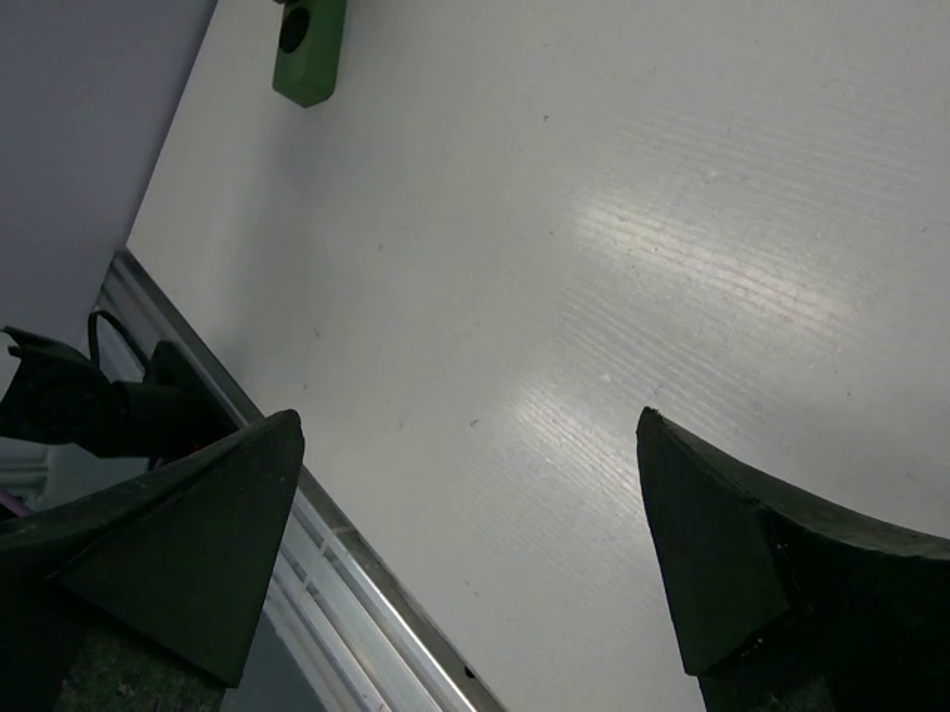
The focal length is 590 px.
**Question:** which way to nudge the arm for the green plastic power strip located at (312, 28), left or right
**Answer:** Left

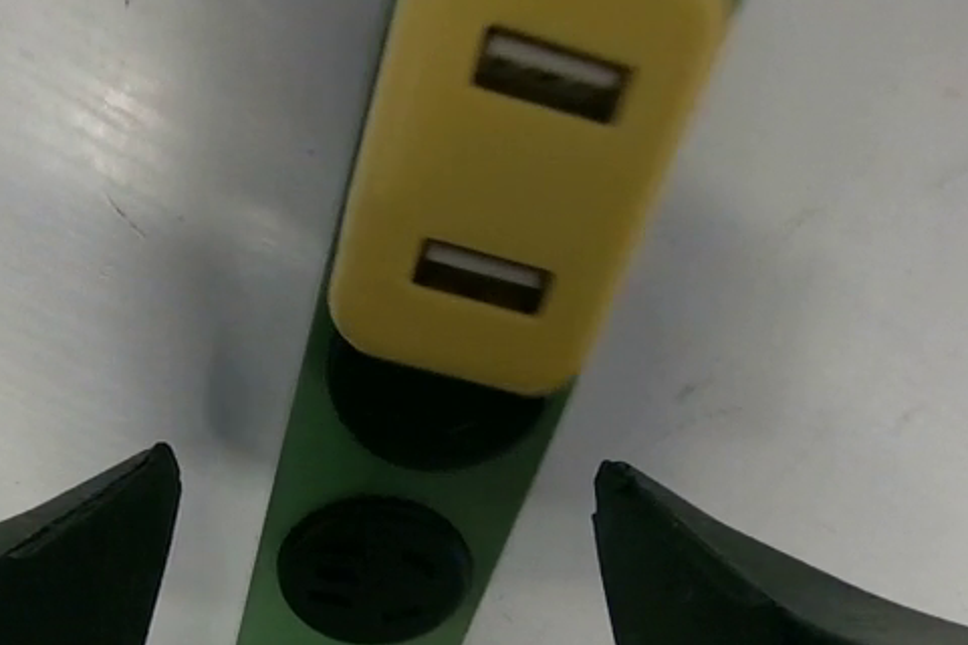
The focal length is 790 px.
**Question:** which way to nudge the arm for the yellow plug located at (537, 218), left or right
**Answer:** Right

